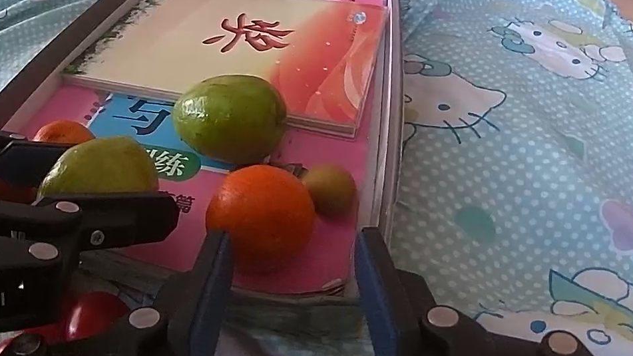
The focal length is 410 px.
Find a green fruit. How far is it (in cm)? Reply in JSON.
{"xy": [233, 117], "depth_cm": 17.8}
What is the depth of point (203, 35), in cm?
27.2
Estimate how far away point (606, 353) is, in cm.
10.2
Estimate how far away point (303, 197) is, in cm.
14.4
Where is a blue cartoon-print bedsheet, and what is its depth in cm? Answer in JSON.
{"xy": [592, 183], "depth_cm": 16.4}
